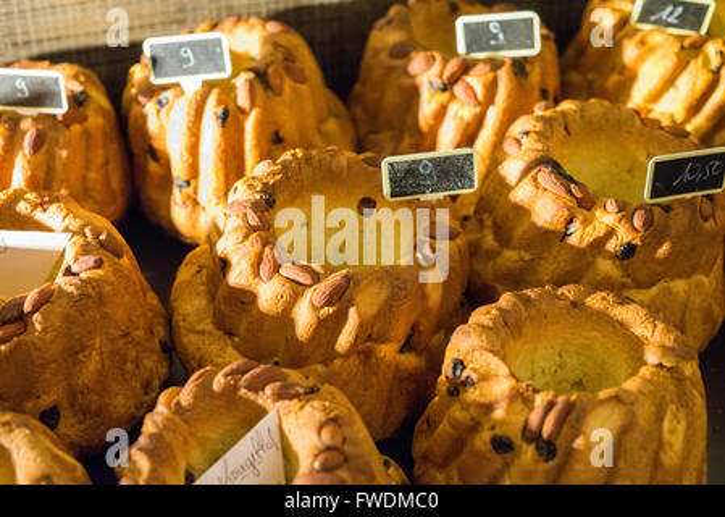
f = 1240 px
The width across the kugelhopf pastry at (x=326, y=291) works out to 17.8 cm.
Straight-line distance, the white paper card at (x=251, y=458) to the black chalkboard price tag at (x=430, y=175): 23.1 cm.
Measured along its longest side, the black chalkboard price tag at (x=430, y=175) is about 6.0 cm.
